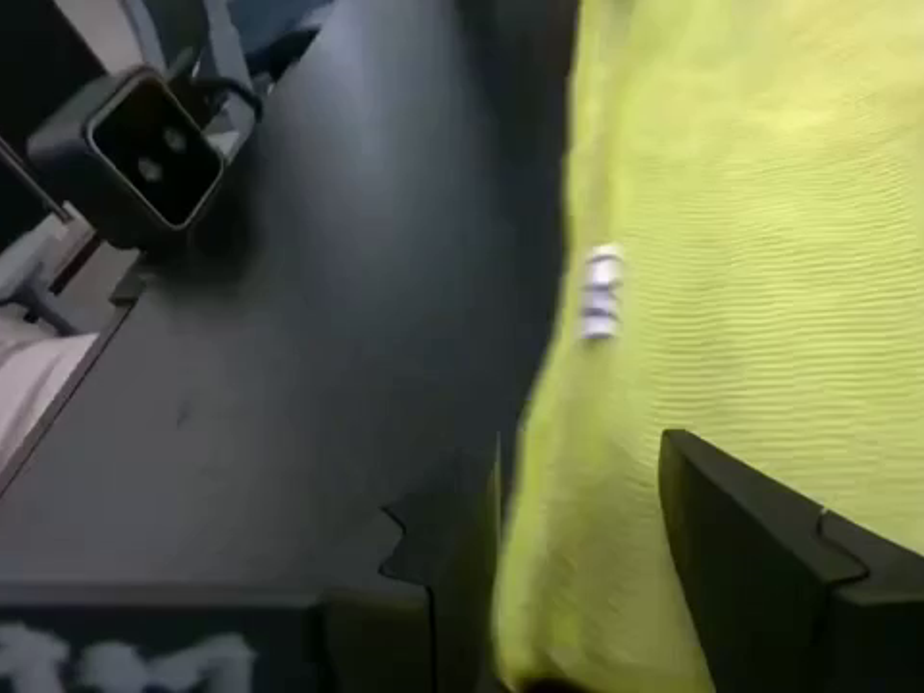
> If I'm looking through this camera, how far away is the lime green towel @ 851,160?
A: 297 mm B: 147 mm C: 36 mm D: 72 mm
B
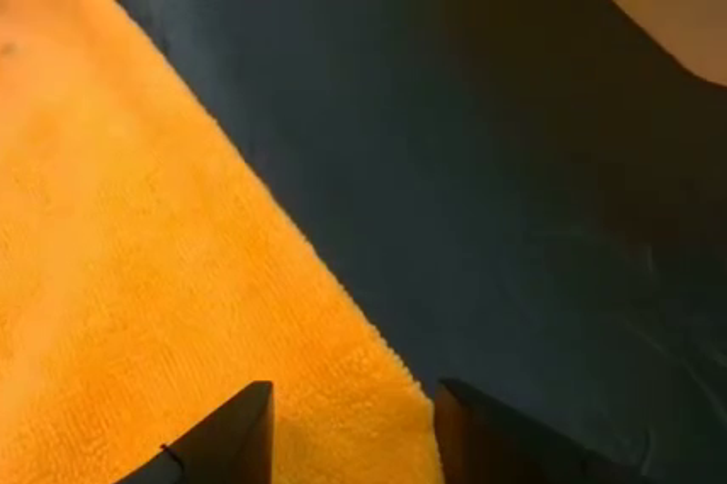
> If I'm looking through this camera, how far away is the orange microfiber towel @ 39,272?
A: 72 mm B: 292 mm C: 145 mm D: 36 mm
C
